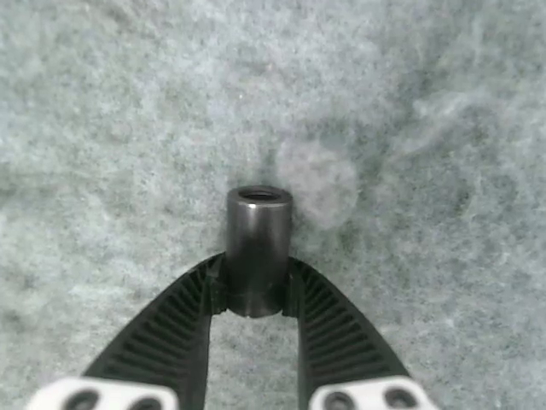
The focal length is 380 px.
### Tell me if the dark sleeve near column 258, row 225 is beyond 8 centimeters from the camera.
yes

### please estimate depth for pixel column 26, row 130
12.2 centimeters

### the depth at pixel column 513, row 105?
12.4 centimeters

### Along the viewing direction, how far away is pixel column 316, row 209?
12.8 centimeters

